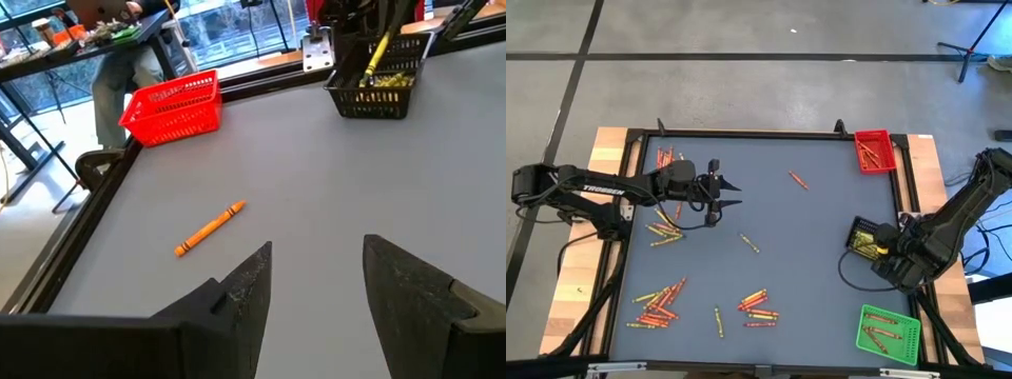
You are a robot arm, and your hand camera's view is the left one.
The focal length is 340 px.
Operator: Find the depth of the orange crayon at (210, 228).
Robot: Around 36.5 cm.
Operator: What distance separates the spot at pixel (49, 88) from the camera?
Robot: Around 342.8 cm.
Operator: Compared with the spot at pixel (163, 270), is the spot at pixel (120, 182) farther from the camera? Reply YES or NO.
Robot: YES.
Operator: Looking at this photo, would you say the spot at pixel (338, 56) is nearer to the camera than the spot at pixel (143, 220)? Reply YES or NO.
Robot: NO.
Operator: Need the closer of the spot at pixel (255, 31) and the spot at pixel (152, 140) to the camera.
Robot: The spot at pixel (152, 140).
Operator: How distant is the spot at pixel (163, 270) from the orange crayon at (210, 228)?
Robot: Around 6.3 cm.
